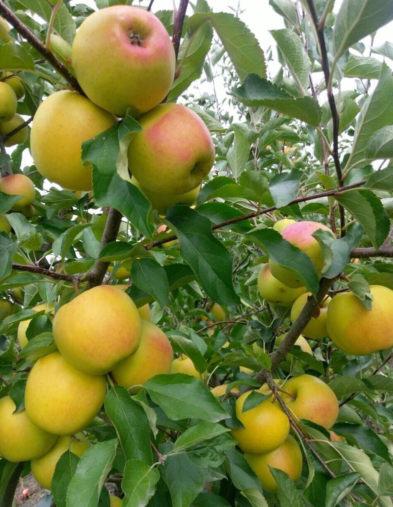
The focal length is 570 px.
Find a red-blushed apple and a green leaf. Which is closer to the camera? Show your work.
Red-blushed apple: pixel (123, 59), depth ≈ 40.3 cm
Green leaf: pixel (204, 254), depth ≈ 45.4 cm
Compare the depths: 40.3 < 45.4
Closer: red-blushed apple
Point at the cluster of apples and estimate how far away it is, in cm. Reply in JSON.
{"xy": [114, 90], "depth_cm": 41.0}
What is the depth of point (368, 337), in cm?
57.5
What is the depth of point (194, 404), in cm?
46.0
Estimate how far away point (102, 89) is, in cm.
41.1
